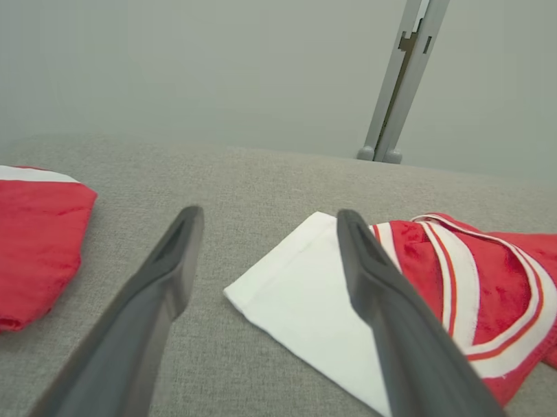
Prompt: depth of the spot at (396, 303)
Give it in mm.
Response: Around 76 mm

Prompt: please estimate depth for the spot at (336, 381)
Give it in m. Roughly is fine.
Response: Around 0.19 m

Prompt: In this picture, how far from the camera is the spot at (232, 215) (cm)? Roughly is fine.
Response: Around 30 cm

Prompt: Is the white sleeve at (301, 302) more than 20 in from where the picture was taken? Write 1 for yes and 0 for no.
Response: 0

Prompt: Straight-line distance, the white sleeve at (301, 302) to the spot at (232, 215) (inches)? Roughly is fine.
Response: Around 4 in

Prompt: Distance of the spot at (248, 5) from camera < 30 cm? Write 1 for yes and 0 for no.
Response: 0

